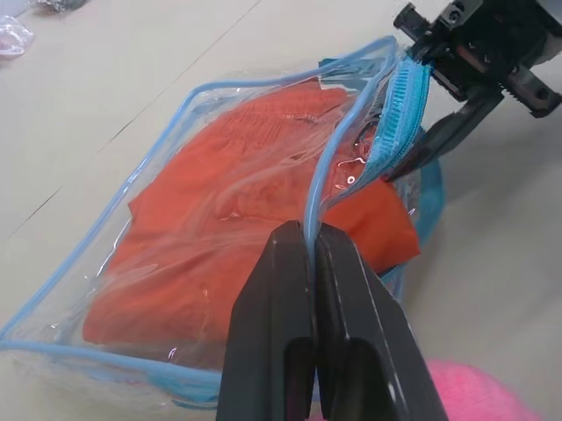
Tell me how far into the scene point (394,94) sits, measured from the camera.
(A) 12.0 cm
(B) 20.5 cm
A
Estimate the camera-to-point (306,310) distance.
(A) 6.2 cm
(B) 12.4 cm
A
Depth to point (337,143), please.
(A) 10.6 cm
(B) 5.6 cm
A
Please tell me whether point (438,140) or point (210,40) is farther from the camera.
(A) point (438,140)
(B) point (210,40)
B
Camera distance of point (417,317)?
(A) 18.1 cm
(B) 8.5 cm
A
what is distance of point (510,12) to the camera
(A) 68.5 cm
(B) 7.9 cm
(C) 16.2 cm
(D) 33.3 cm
C
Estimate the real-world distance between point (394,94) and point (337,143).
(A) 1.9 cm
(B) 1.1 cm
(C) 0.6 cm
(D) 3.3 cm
D
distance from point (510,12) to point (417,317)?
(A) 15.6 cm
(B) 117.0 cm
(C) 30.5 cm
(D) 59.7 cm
A
